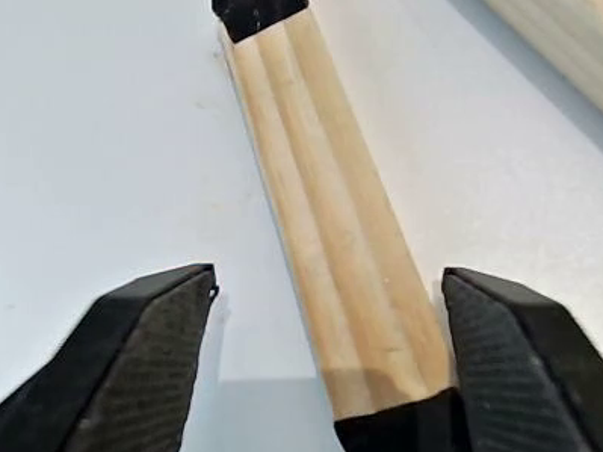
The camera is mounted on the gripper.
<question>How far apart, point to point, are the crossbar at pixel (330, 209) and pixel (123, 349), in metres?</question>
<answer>About 0.06 m.</answer>
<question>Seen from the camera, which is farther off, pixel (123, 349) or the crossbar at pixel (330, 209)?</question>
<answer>The crossbar at pixel (330, 209).</answer>
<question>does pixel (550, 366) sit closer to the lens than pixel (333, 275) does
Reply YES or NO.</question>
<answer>YES.</answer>
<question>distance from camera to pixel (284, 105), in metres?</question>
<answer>About 0.12 m.</answer>
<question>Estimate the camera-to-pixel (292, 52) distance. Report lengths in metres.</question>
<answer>About 0.13 m.</answer>
